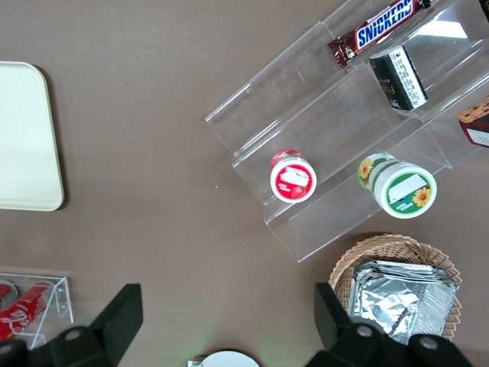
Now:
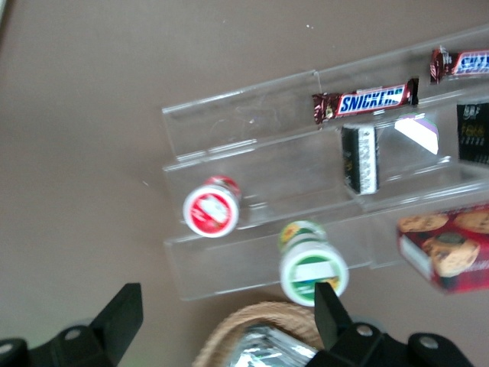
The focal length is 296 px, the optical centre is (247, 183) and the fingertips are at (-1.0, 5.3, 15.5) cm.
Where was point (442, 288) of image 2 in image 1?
out of view
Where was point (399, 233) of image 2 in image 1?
[464, 126]
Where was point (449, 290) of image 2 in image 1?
out of view
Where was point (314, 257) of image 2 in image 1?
[401, 176]
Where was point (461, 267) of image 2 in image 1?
out of view
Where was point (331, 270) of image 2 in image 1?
[421, 180]
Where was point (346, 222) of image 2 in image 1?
[405, 140]
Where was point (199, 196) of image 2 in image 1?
[279, 172]
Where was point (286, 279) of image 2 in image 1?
[385, 204]
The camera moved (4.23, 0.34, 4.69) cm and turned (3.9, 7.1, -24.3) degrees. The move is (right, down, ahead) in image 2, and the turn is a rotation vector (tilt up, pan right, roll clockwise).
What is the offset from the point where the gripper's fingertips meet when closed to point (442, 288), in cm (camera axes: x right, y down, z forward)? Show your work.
Match in image 1: out of view, so can't triangulate
Estimated depth ≈ 25.3 cm
Right of the camera ≈ 16.9 cm
Down from the camera ≈ 9.1 cm
From the fingertips = (right, down, depth) − fingertips = (16.9, 9.1, 25.3) − (-1.0, 5.3, 15.5) = (17.9, 3.8, 9.8) cm
Is that point where the fingertips would close? no
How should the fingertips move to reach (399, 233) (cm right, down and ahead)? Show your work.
Match in image 1: (464, 126)
Lens distortion: small, but the point shifts too little to triangulate reliably
Estimated depth ≈ 31.7 cm
Right of the camera = (x − centre x) × depth / focal length = (399 − 247) × 31.7 / 296 = 16.3 cm
Down from the camera = (y − centre y) × depth / focal length = (233 − 183) × 31.7 / 296 = 5.4 cm
From the fingertips = (right, down, depth) − fingertips = (16.3, 5.4, 31.7) − (-1.0, 5.3, 15.5) = (17.3, 0.1, 16.2) cm
Is that point where the fingertips would close? no
